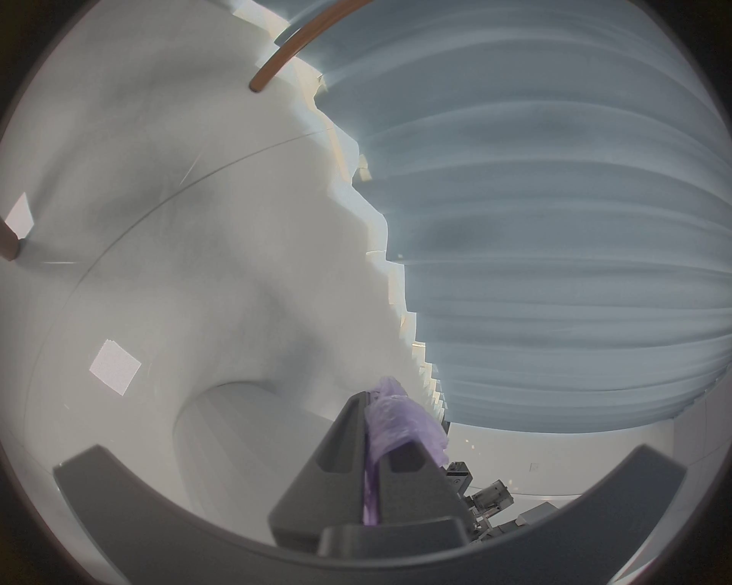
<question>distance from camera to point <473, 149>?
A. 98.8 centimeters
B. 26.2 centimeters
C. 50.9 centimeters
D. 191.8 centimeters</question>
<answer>B. 26.2 centimeters</answer>
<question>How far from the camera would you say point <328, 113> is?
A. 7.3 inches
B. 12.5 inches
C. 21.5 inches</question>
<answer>B. 12.5 inches</answer>
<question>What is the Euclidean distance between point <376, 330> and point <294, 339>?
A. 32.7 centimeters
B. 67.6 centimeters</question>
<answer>A. 32.7 centimeters</answer>
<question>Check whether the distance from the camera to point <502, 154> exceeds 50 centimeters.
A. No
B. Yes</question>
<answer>A. No</answer>
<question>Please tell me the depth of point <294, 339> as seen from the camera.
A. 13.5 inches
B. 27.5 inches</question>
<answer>A. 13.5 inches</answer>
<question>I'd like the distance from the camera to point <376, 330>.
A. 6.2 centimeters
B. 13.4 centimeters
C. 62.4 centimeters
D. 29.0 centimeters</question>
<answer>C. 62.4 centimeters</answer>
